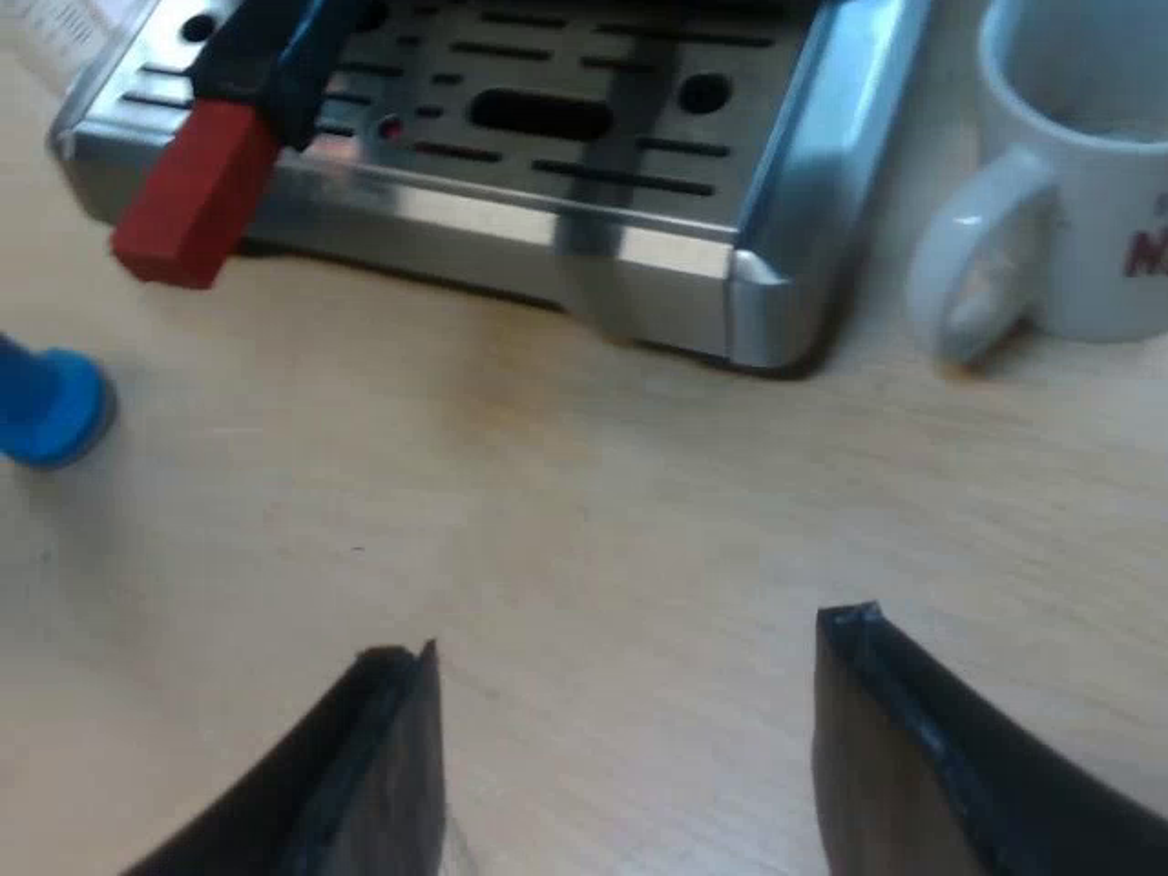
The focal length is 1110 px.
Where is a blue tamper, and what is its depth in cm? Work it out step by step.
Position in the image: (46, 407)
Opposite edges: (58, 349), (58, 466)
Apparent size = 466 - 349 = 117 px
True size ≈ 4.8 cm
Depth = focal length * true size / apparent size = 1110 * 4.8 / 117 = 45.5 cm
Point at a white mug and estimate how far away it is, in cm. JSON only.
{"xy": [1075, 183], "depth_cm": 30.2}
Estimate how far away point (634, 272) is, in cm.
36.5
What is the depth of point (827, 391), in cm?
38.2
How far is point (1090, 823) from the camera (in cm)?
7.4
